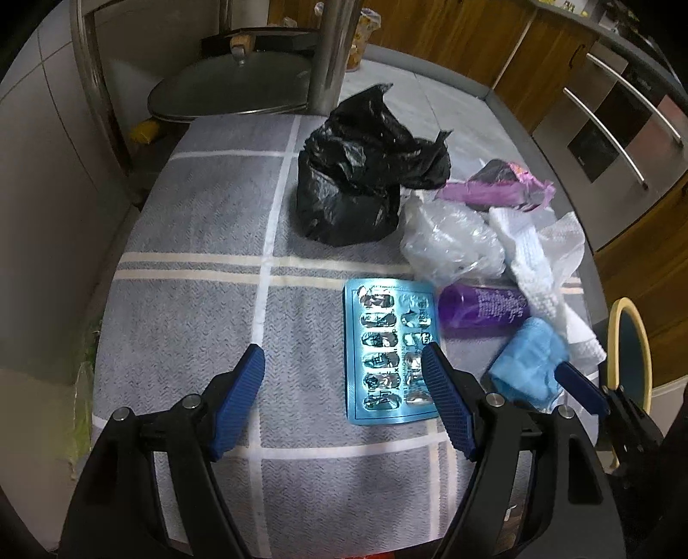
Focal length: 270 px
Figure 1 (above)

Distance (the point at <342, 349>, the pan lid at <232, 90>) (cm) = 36
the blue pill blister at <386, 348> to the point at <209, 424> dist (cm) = 12
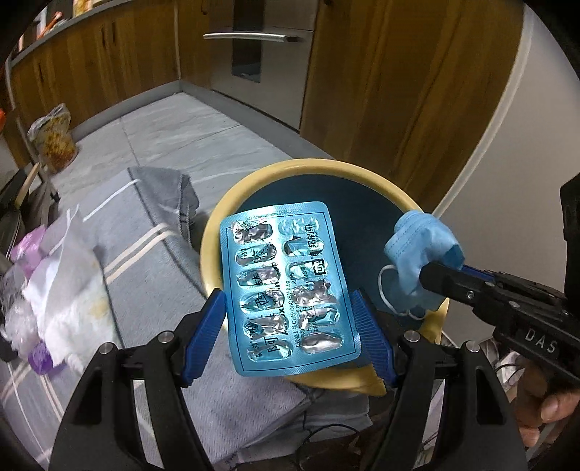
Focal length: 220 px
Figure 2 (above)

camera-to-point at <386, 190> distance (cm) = 26
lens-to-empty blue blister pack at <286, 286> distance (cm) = 12
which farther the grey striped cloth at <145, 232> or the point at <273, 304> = grey striped cloth at <145, 232>
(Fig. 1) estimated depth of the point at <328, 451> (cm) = 14
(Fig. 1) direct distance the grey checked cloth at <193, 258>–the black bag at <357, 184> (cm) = 12
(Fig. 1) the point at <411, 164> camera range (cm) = 14
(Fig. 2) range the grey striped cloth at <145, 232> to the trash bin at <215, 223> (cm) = 10
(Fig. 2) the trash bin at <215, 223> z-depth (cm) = 20
